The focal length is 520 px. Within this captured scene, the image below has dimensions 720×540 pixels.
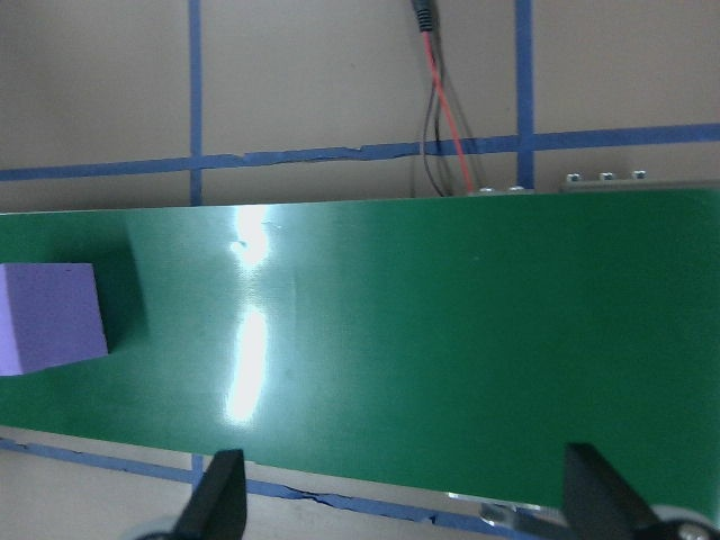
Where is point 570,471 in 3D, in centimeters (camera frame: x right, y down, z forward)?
(5.6, 5.5, 14.1)

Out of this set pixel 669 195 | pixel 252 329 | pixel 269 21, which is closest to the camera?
pixel 669 195

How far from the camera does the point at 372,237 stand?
274mm

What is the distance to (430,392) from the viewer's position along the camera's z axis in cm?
26.5

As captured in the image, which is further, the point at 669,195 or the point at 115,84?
the point at 115,84

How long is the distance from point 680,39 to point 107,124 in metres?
0.409

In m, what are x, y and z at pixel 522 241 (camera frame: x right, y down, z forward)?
(0.076, -0.014, 0.251)

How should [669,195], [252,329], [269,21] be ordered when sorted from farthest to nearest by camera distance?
1. [269,21]
2. [252,329]
3. [669,195]

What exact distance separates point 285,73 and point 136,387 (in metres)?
0.234

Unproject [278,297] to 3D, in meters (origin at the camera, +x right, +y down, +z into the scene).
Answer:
(-0.048, 0.016, 0.292)

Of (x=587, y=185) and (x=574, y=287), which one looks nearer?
(x=574, y=287)

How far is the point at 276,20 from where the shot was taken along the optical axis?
37.3 cm

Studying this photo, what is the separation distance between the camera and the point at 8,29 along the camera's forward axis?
0.456 meters

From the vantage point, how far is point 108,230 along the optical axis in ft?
1.071

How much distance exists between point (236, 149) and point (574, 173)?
0.767ft

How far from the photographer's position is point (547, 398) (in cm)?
24.9

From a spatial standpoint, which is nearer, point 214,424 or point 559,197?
point 559,197

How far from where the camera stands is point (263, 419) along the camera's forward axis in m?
0.295

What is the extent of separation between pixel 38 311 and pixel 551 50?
1.106ft

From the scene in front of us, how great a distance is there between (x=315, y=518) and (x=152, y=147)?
304 millimetres

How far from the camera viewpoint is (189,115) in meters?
0.397

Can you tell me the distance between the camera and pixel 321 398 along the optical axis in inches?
11.20

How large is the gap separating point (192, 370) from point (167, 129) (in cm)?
20.0
